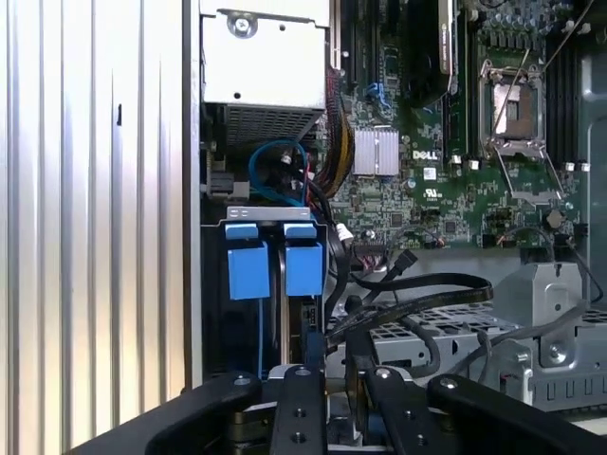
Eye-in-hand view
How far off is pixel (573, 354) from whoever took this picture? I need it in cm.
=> Roughly 30.7 centimetres from the viewpoint.
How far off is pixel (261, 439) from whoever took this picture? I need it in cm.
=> Roughly 10.1 centimetres from the viewpoint.
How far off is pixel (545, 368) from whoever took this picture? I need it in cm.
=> Roughly 30.2 centimetres from the viewpoint.
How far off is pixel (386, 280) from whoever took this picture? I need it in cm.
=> Roughly 34.1 centimetres from the viewpoint.
